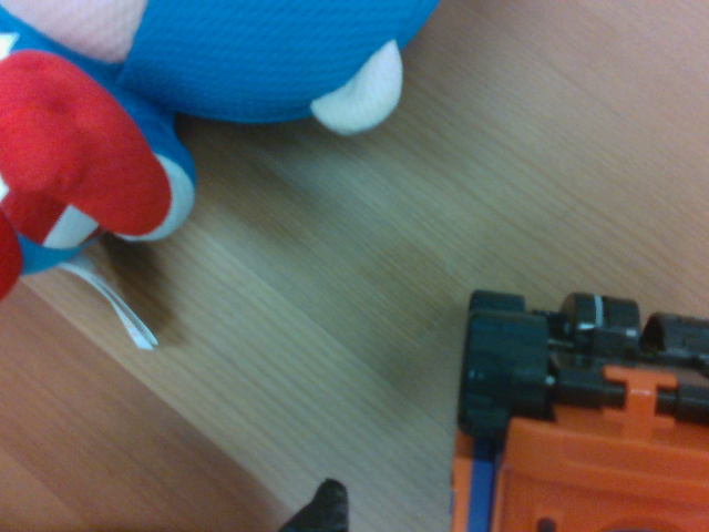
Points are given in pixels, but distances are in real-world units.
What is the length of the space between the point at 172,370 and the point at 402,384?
0.058 m

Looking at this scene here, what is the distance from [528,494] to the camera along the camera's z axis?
9.4 cm

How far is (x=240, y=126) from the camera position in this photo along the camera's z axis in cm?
16.3

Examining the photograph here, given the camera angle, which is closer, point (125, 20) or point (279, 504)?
point (125, 20)

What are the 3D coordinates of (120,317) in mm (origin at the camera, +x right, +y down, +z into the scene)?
(-58, 14, 167)

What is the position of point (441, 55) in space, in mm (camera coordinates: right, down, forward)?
(19, -46, 154)

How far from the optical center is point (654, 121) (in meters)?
0.147

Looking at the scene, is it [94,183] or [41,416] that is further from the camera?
[41,416]

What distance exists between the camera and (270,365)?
164 mm

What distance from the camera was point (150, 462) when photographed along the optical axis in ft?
0.561

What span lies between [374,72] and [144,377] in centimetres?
9.7

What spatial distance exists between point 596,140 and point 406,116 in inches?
1.67

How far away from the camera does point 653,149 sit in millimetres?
147

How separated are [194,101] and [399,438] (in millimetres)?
89

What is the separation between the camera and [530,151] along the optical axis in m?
0.151

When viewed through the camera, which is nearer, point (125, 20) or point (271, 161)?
point (125, 20)

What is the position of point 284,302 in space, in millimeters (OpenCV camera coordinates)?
(-17, 10, 163)

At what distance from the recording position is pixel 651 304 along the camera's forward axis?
0.490 ft

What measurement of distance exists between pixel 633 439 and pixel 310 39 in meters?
0.082

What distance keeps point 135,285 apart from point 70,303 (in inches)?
0.73

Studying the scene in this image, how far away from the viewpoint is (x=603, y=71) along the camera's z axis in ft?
0.486
